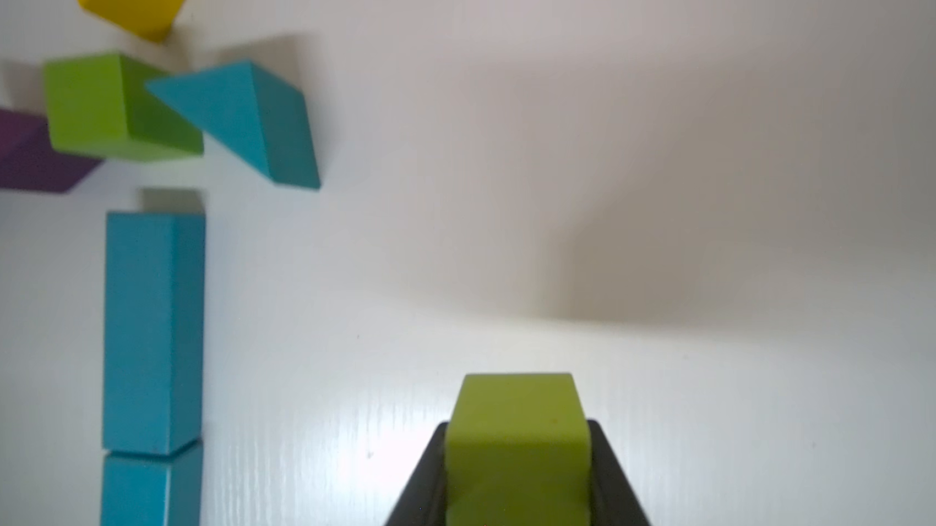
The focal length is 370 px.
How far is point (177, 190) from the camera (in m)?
0.159
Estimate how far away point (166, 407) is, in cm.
14.6
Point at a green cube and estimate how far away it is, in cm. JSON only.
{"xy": [517, 431], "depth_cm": 7.4}
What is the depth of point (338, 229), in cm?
15.6
